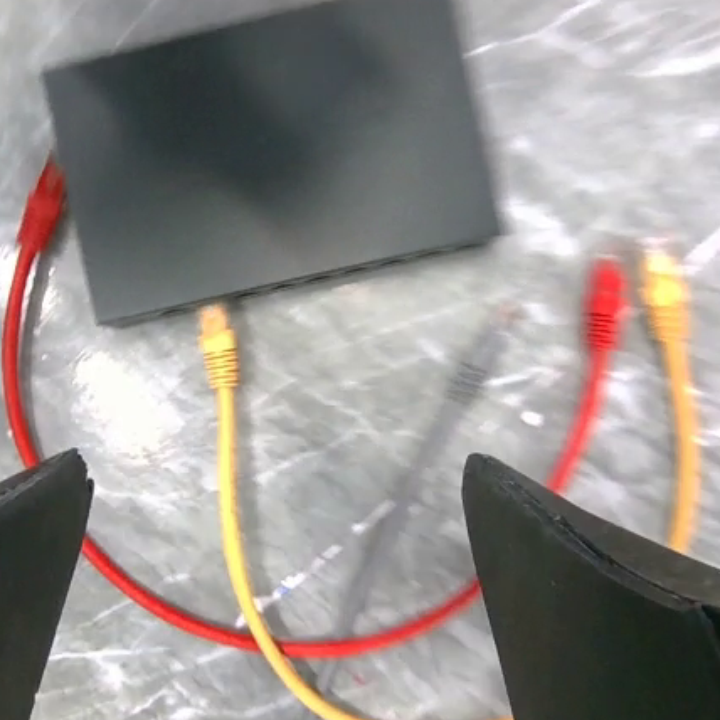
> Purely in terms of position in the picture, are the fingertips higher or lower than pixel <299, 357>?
lower
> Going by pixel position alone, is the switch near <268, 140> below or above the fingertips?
above
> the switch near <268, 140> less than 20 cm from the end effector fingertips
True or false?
true
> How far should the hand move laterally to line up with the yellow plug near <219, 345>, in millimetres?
left by 25 mm
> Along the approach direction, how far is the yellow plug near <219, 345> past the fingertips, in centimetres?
approx. 9.5 cm
